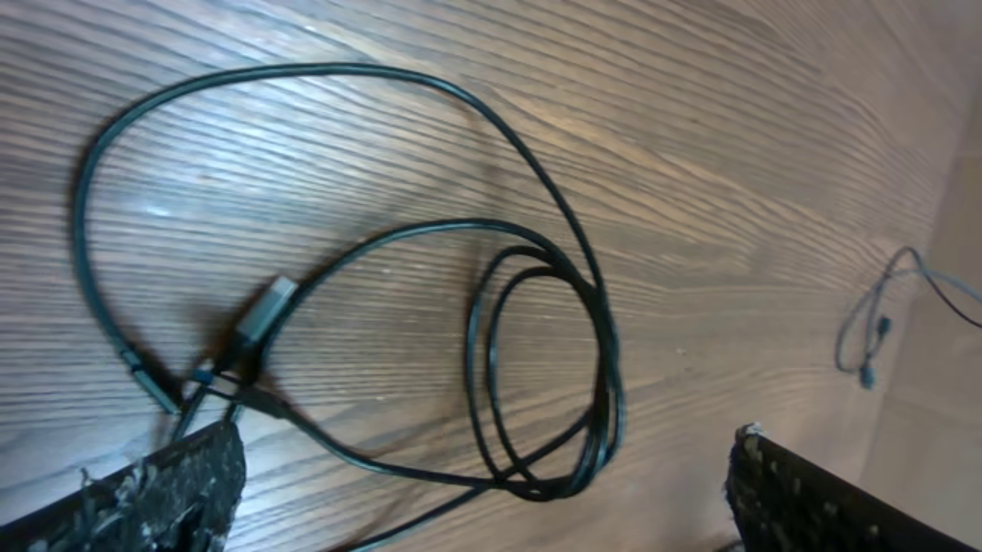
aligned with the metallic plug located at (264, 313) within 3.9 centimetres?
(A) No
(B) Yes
(A)

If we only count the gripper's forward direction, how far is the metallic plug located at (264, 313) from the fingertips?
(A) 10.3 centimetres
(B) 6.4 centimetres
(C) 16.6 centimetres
(A)

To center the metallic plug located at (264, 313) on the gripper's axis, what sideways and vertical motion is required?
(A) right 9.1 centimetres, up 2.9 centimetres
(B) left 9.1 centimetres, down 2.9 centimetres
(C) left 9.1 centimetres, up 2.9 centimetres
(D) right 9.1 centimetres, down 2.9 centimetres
(B)

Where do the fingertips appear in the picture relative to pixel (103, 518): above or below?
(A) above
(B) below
(A)

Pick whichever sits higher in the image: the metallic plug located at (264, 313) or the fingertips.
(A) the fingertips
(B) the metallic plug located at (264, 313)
(B)

